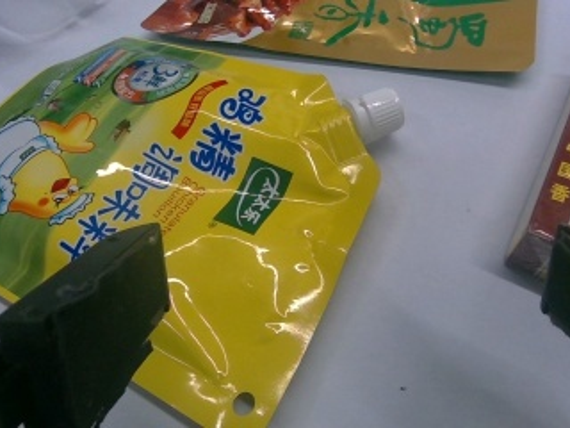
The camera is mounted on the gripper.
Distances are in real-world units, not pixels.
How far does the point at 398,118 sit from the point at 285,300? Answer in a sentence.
I get 9.0cm.
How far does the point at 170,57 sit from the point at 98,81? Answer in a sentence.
I get 3.8cm.
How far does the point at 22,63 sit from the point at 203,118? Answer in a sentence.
I get 16.9cm.
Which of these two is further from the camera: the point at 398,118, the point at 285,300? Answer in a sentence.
I'd go with the point at 398,118.
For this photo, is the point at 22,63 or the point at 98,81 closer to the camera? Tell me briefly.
The point at 98,81, I think.
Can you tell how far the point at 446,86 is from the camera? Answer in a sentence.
The depth is 19.2cm.
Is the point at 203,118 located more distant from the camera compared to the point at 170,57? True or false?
False.
